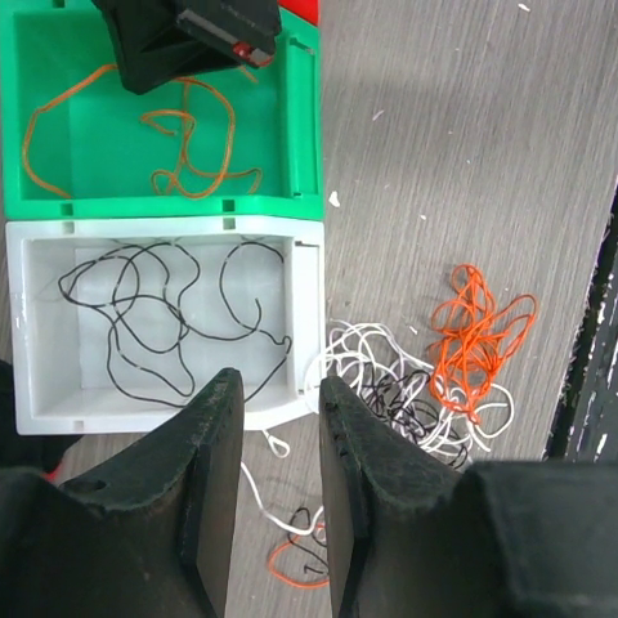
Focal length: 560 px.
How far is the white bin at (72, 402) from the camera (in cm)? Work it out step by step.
True span: about 18.3 cm
Edges: (13, 328), (323, 320)
Apparent span = sqrt((323 - 13)^2 + (328 - 320)^2) = 310 px
Distance = focal length * true span / apparent span = 560 * 18.3 / 310 = 33.1 cm
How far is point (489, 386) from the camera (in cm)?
38.5
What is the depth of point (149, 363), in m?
0.386
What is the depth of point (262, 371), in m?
0.391
